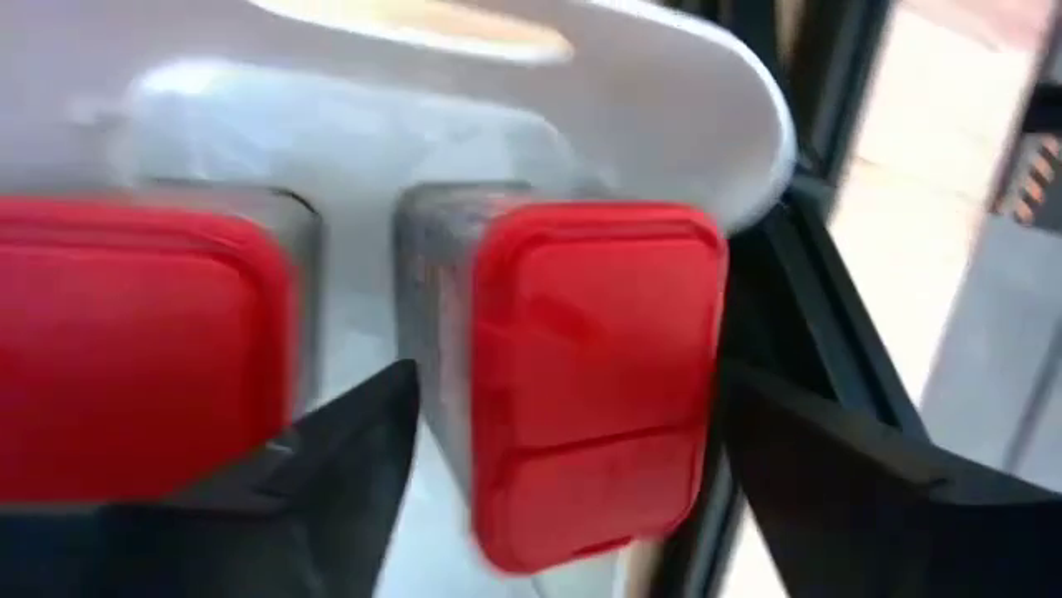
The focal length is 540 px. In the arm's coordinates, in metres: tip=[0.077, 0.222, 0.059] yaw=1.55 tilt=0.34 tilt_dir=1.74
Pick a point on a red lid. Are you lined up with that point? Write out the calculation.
Red lid: pixel (599, 281)
Where the gripper would land: (582, 387)
Gap right in the image ≈ -0.004 m
Gap up in the image ≈ 0.025 m
Image right, in the arm's axes = (cos(yaw), sin(yaw)) = (cos(1.55), sin(1.55)) = (0.021, 1.000)
Image up, in the arm's axes = (-sin(yaw), cos(yaw)) = (-1.000, 0.021)
Move = gap right × image right + gap up × image up = -0.004 × (0.021, 1.000) + 0.025 × (-1.000, 0.021) = (-0.025, -0.003) m
New position = tip + move = (0.077, 0.222) + (-0.025, -0.003) = (0.052, 0.219) m
Length of the move = √((-0.025)² + (-0.003)²) = 0.025 m
Lined up (within 0.02 m)? 0.025 ≥ 0.02, so no
